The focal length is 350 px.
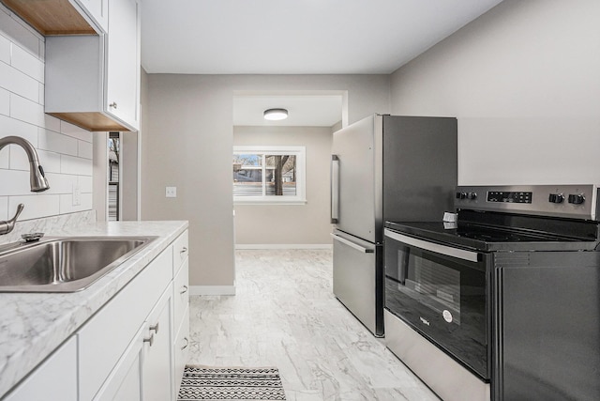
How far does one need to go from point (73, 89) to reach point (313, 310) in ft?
8.17

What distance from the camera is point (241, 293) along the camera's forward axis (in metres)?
3.74

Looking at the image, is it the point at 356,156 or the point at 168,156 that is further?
the point at 168,156

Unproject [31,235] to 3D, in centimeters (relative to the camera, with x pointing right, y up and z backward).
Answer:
(-103, -13, -134)

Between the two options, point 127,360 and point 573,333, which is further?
point 573,333

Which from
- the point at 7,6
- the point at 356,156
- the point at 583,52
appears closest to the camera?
the point at 7,6

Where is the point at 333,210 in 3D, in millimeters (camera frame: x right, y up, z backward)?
(317, -98, -3307)

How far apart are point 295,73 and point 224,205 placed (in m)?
1.57

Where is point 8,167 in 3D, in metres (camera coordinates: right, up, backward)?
(-1.16, 0.13, -1.38)

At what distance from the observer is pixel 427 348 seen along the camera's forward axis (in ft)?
6.34

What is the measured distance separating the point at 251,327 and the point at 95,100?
6.49 ft

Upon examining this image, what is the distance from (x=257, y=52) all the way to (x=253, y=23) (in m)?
0.52

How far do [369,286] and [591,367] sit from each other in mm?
1368

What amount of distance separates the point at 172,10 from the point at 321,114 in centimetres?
348

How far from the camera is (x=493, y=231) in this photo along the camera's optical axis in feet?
6.38

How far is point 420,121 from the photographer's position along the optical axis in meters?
2.55

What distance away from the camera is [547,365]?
149 cm

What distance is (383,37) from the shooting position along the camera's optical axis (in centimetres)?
282

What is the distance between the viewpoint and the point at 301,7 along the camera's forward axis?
92.9 inches

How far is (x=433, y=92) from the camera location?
2.98 meters

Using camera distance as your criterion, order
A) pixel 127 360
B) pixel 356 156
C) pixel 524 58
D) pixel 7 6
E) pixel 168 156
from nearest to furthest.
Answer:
pixel 127 360 < pixel 7 6 < pixel 524 58 < pixel 356 156 < pixel 168 156

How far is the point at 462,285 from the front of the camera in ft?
5.38

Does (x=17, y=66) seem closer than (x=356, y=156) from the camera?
Yes
